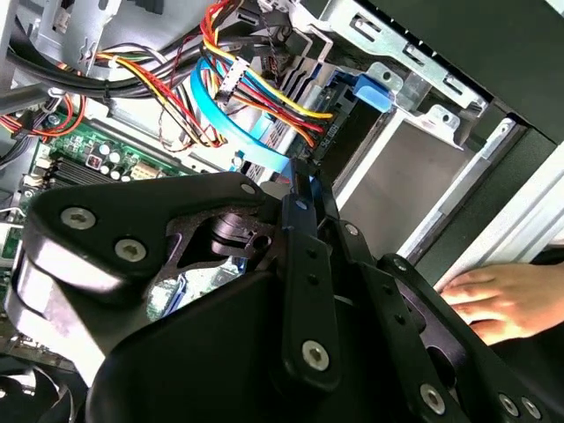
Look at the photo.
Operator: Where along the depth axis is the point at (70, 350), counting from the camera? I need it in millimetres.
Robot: 71 millimetres
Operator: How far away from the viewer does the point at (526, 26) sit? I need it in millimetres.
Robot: 132 millimetres
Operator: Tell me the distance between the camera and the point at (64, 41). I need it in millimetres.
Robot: 216 millimetres
